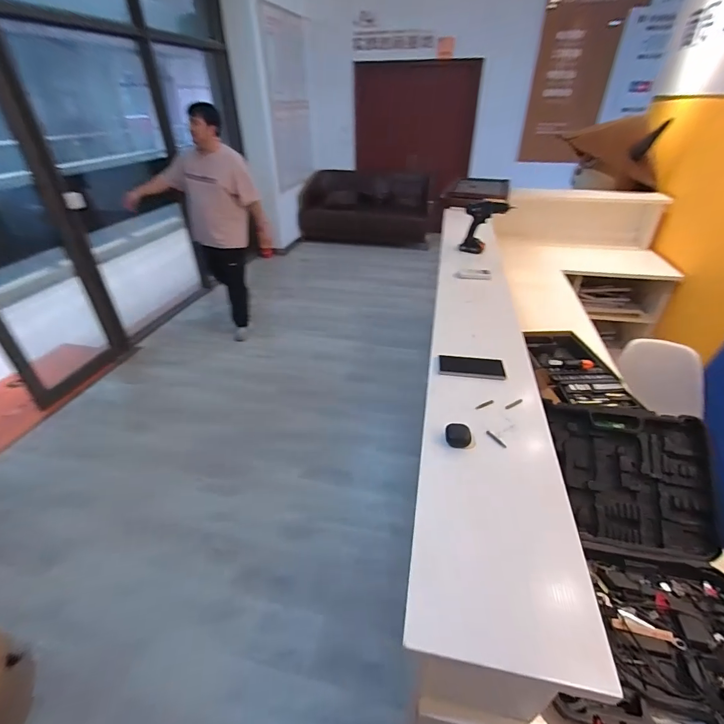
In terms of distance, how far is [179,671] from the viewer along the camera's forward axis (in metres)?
1.36

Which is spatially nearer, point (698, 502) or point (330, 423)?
point (698, 502)

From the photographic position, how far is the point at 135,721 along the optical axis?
1.24 m

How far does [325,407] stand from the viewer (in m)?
2.12

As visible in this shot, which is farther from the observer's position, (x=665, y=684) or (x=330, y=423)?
(x=330, y=423)

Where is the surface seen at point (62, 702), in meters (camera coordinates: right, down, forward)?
(-0.949, 1.081, 1.214)

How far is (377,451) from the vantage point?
2.04 metres

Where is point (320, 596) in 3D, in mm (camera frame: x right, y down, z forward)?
(-182, 1030, 1681)

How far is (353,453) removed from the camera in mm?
2029

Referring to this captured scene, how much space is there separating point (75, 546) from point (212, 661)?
0.69 meters

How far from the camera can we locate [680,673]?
70.2 cm

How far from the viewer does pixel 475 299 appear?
131.8cm

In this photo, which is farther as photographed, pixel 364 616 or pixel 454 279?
pixel 364 616

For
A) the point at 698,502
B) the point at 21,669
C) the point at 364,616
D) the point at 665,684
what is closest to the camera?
the point at 665,684

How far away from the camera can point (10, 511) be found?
1.56 m

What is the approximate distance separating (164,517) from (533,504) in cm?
152.7

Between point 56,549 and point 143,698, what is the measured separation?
2.085 feet

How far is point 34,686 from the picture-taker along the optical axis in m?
1.22

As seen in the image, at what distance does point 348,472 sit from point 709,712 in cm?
149.8

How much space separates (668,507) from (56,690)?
1877 mm

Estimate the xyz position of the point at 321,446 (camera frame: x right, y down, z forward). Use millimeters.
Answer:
(-215, 448, 2032)

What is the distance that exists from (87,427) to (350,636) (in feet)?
5.42

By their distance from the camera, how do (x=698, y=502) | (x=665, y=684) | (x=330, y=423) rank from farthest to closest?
(x=330, y=423) > (x=698, y=502) > (x=665, y=684)
